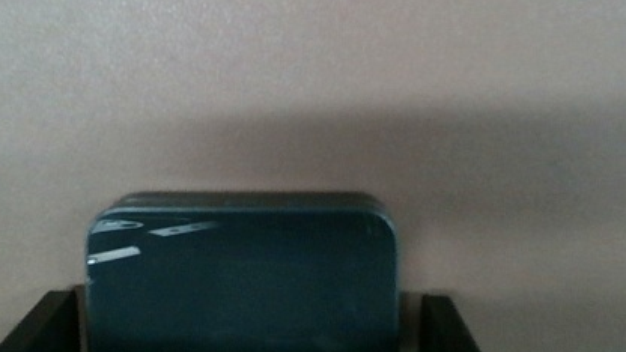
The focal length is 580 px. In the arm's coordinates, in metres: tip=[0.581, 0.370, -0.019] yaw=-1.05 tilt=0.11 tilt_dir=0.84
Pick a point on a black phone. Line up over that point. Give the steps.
Black phone: pixel (244, 322)
Spot straight below the gripper: (254, 308)
Offset right in the picture ≈ 0.001 m
Offset up in the picture ≈ 0.008 m, after correcting for the viewing angle (in raw pixels, the point is below the landing spot)
Picture right, in the arm's axes = (cos(yaw), sin(yaw)) = (cos(-1.05), sin(-1.05)) = (0.498, -0.867)
Picture up, in the arm's axes = (-sin(yaw), cos(yaw)) = (0.867, 0.498)
Move = offset right × picture right + offset up × picture up = 0.001 × (0.498, -0.867) + 0.008 × (0.867, 0.498) = (0.007, 0.003) m
Goal = tip + move = (0.581, 0.370) + (0.007, 0.003) = (0.588, 0.373) m
Length of the move = √(0.007² + 0.003²) = 0.008 m
Lined up already (within 0.02 m)? 0.008 < 0.02, so yes
